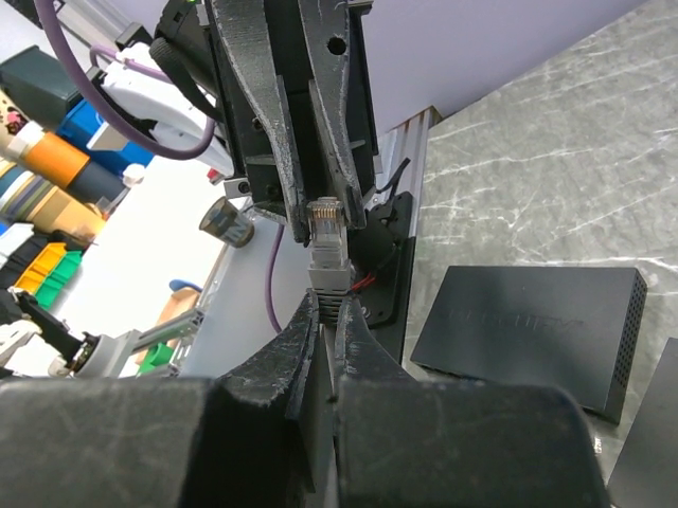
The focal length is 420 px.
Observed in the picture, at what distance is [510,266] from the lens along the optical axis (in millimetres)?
353

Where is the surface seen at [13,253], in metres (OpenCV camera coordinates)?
(-1.539, 0.008, 1.898)

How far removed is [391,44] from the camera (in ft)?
2.00

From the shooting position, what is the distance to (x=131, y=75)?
404mm

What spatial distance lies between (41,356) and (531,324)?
101.8cm

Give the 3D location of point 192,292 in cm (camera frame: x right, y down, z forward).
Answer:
(-87.3, 23.0, 234.2)

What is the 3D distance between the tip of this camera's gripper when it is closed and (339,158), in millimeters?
51

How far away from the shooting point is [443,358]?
1.148ft

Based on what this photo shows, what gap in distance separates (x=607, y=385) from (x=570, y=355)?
0.03 m

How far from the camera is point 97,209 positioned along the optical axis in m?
2.43

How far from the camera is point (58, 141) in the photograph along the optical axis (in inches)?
88.85

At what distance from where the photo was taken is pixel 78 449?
0.03 metres

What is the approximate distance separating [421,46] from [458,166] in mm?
205

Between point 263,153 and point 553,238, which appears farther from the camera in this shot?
point 553,238

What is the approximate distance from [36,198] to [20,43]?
0.86m

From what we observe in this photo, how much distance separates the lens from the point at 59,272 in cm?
205.3

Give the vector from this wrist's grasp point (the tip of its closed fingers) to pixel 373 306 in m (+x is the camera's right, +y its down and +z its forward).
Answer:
(0.035, 0.043, 0.321)

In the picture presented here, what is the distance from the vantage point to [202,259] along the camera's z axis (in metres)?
2.54

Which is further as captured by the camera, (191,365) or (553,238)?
(191,365)

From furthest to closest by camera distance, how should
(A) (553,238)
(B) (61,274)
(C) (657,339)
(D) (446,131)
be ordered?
1. (B) (61,274)
2. (D) (446,131)
3. (A) (553,238)
4. (C) (657,339)

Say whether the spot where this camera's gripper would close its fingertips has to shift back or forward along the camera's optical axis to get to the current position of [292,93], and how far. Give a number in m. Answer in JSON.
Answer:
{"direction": "forward", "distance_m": 0.037}

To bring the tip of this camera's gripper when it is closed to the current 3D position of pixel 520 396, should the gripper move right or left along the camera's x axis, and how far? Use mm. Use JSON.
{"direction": "right", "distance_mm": 19}

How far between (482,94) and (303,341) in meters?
0.64

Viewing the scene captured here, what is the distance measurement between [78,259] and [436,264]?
7.431 ft

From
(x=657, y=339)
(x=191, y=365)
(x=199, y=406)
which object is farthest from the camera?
(x=191, y=365)

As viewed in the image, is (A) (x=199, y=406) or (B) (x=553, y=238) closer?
(A) (x=199, y=406)

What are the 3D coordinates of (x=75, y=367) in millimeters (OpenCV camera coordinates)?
(-595, 254, 904)
